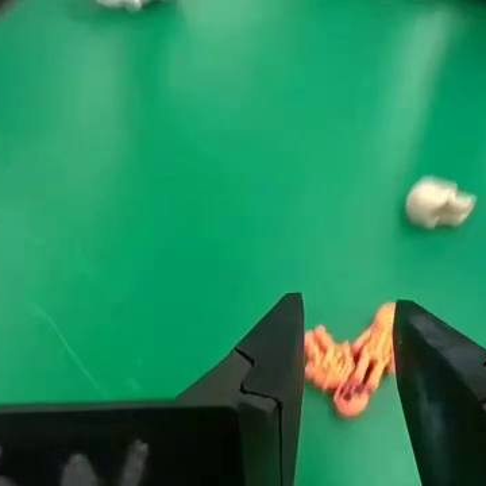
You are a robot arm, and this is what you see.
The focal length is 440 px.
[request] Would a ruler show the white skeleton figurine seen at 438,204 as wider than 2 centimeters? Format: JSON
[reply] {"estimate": true}
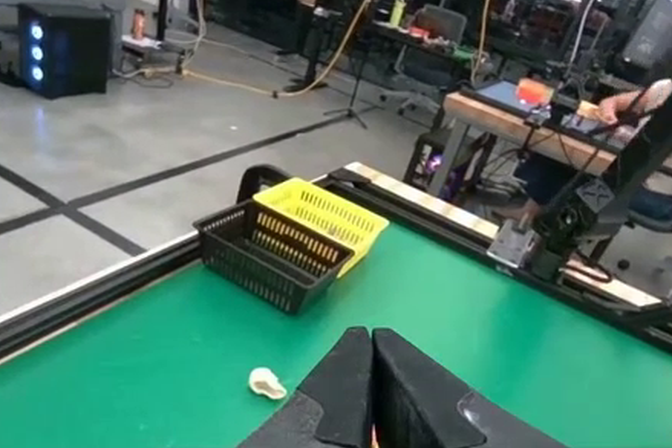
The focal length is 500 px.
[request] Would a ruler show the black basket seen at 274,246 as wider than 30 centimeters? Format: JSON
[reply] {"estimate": false}
